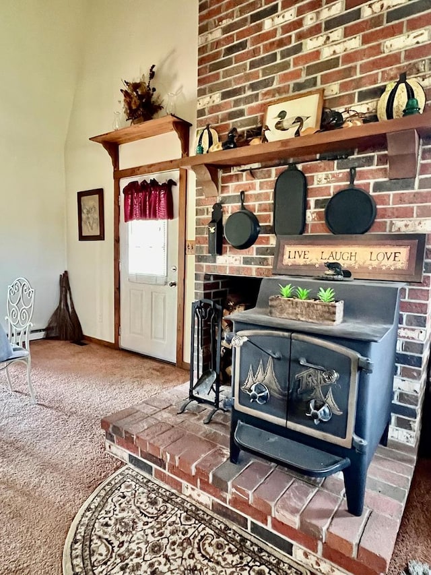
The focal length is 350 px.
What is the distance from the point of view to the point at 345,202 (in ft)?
6.39

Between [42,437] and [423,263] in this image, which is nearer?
[423,263]

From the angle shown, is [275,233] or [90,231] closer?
[275,233]

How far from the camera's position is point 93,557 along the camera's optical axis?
1384mm

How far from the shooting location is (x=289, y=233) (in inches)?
84.9

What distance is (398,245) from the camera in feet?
5.84

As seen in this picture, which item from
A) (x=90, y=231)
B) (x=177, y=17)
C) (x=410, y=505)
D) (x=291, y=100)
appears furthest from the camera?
(x=90, y=231)

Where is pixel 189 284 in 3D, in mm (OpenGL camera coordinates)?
(-258, 33, -3455)

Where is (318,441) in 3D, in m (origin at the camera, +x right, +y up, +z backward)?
(0.43, -0.64, -1.45)

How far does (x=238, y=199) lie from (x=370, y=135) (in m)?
0.93

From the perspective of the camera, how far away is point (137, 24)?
3.61m

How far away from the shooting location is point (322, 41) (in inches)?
78.8

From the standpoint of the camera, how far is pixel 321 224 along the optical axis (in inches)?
81.4

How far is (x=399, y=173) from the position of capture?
1781 mm

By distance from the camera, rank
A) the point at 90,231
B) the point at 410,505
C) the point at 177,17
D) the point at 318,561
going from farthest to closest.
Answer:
1. the point at 90,231
2. the point at 177,17
3. the point at 410,505
4. the point at 318,561

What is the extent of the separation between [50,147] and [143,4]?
2005mm

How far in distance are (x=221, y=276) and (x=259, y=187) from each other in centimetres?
78

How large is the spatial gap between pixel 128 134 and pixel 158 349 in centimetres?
230

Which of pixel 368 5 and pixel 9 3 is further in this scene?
pixel 9 3

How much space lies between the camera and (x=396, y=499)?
1452mm

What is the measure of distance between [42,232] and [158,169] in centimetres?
200

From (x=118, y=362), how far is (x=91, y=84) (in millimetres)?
3289

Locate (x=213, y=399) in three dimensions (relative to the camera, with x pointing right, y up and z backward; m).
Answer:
(-0.02, -0.75, -2.34)
